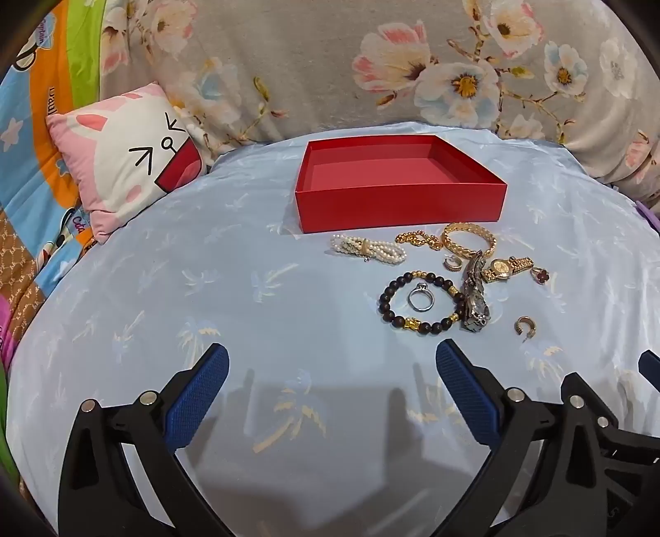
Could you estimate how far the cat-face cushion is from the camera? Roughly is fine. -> 36 cm
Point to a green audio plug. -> This photo doesn't show any green audio plug.
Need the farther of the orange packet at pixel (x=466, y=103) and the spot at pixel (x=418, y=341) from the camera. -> I can't see the orange packet here.
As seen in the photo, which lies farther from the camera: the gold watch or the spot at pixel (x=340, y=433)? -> the gold watch
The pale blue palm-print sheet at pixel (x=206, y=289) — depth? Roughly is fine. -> 22 cm
